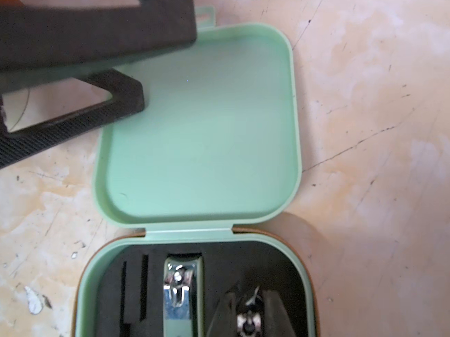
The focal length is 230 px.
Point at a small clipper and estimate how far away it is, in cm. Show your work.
Location: (182, 276)
Endpoints: (164, 324), (202, 324)
Apparent size = 202 − 164 = 38 px
True size ≈ 1.8 cm
Depth = focal length × true size / apparent size = 230 × 1.8 / 38 = 10.9 cm
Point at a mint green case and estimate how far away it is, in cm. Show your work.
Location: (198, 167)
Endpoints: (95, 202), (296, 189)
Apparent size = √((296 − 95)² + (202 − 189)²) = 201 px
True size ≈ 11.0 cm
Depth = focal length × true size / apparent size = 230 × 11.0 / 201 = 12.6 cm
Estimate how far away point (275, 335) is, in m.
0.075
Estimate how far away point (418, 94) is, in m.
0.125
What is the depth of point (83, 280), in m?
0.115
